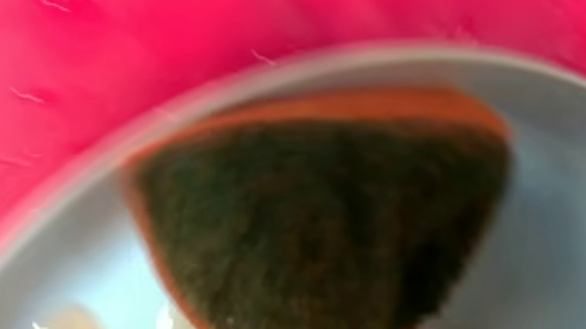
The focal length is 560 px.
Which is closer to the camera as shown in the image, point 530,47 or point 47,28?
point 47,28

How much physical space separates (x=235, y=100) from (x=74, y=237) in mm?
38

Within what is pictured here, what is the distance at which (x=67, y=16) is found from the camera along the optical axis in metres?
0.097

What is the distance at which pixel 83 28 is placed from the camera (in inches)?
3.83

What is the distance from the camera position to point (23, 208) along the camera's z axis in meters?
0.097

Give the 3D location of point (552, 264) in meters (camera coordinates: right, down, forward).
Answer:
(0.059, 0.023, 0.122)

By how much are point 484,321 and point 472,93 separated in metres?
0.050

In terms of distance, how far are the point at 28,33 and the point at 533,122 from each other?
0.101m

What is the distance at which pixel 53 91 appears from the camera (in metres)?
0.097

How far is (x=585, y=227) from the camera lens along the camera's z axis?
0.123m

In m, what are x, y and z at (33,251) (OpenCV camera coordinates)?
(-0.045, 0.015, 0.099)

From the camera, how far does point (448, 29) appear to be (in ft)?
0.375

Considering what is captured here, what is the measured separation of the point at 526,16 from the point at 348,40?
0.042 m

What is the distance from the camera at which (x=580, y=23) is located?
0.123 m

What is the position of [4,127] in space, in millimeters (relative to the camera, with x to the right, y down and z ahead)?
(-48, -6, 95)

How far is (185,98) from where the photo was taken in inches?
4.03

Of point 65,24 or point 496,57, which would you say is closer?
point 65,24

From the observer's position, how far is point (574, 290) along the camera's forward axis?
0.406 ft

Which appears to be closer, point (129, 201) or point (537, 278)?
point (129, 201)

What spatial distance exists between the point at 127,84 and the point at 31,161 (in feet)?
0.068
